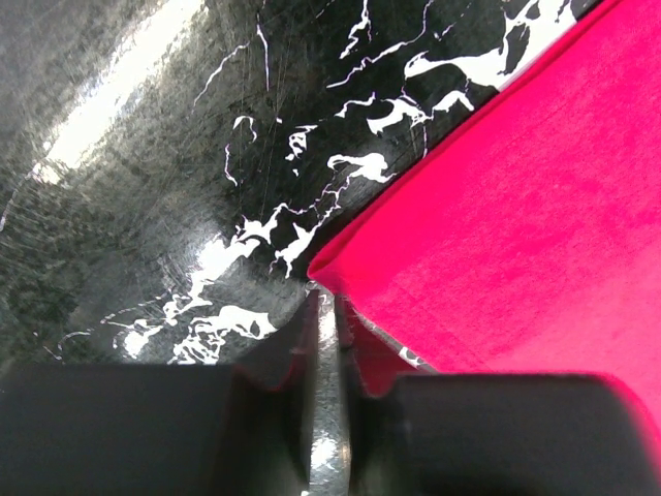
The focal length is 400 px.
(1) Can you tell me the distance from the gripper's fingers to the red cloth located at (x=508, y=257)?
A. 7.9 centimetres
B. 3.6 centimetres
Solution: A
